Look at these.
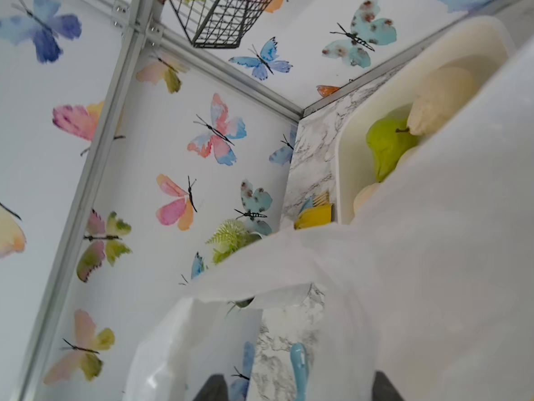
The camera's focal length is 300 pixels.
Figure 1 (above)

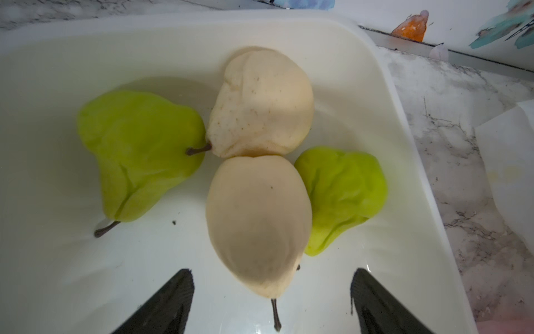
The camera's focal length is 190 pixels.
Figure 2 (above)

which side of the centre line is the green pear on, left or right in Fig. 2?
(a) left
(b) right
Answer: (a) left
